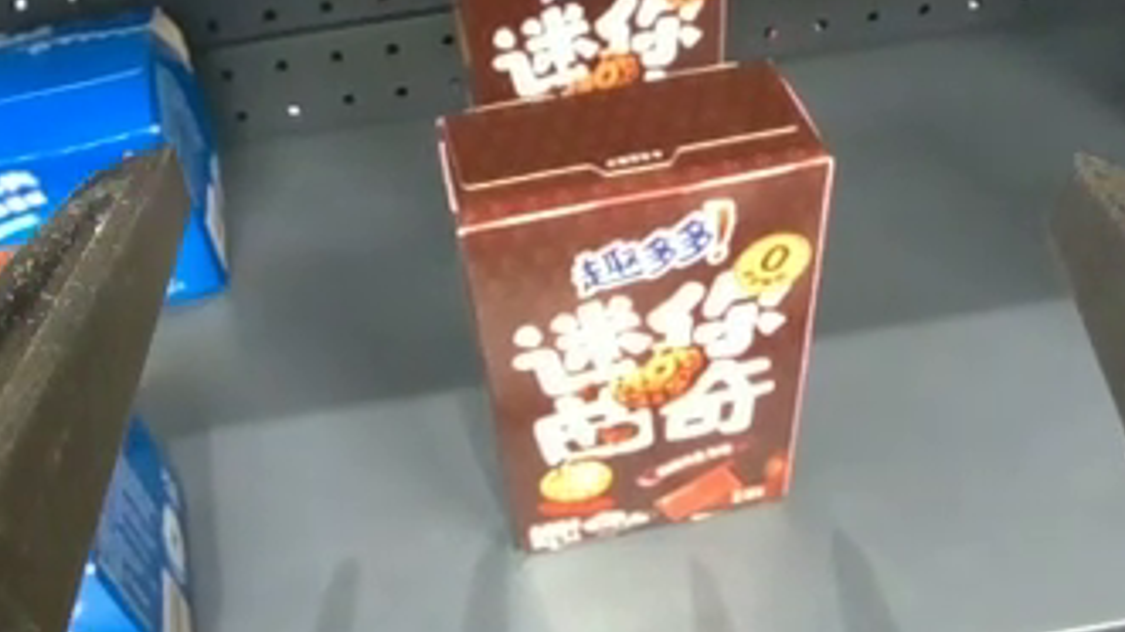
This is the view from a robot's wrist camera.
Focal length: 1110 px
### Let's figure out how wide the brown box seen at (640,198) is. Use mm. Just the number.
95

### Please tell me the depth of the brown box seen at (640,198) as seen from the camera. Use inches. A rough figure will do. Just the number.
11

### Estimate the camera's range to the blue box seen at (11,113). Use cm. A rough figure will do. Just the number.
42

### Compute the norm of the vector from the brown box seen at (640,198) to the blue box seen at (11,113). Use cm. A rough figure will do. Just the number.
27

